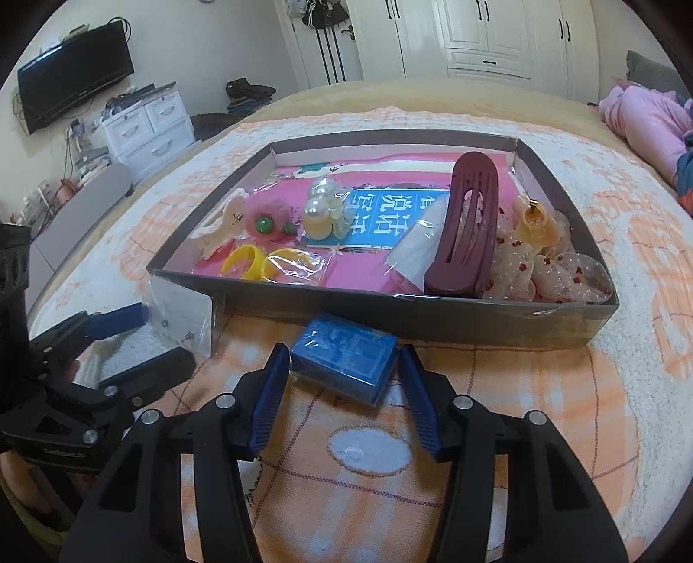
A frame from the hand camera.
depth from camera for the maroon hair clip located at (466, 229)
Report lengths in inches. Depth: 5.4 in.
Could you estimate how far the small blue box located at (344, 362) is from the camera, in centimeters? Looks like 10.7 cm.
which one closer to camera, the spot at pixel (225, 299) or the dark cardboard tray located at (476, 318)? Going with the dark cardboard tray located at (476, 318).
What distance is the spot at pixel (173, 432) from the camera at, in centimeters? I'd say 6.1 cm.
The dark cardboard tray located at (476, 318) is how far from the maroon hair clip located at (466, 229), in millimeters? Just about 59 mm.
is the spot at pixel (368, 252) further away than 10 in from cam No
